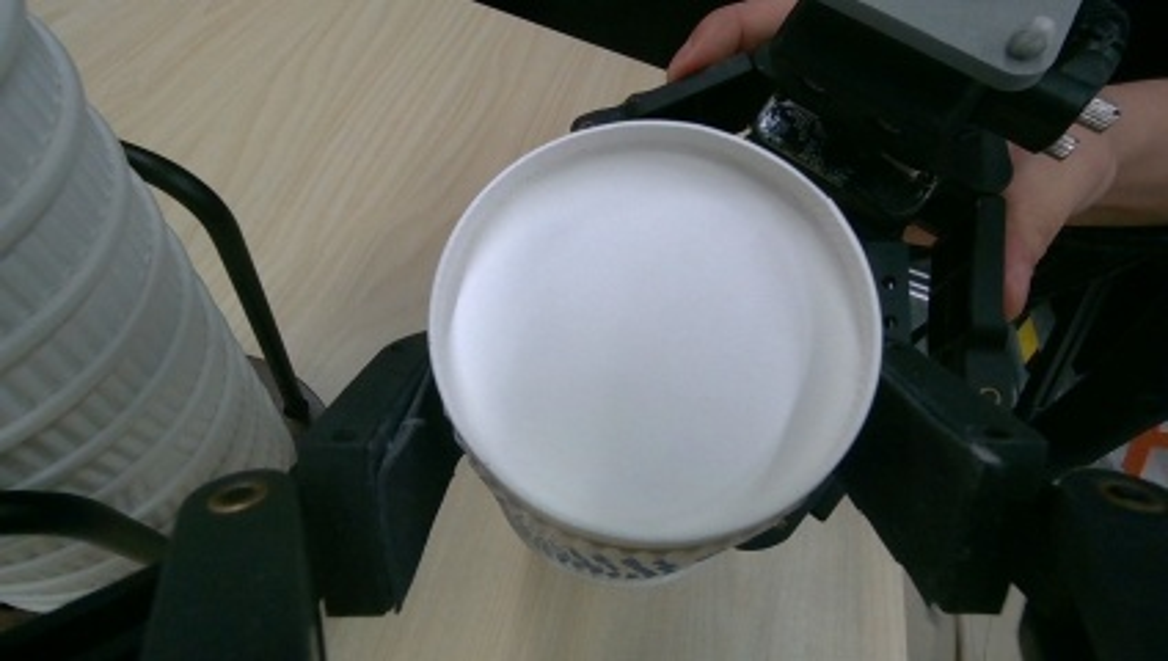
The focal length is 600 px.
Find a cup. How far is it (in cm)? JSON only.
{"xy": [654, 309], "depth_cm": 8.0}
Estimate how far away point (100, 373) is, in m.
0.098
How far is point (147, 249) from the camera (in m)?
0.107
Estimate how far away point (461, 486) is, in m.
0.232
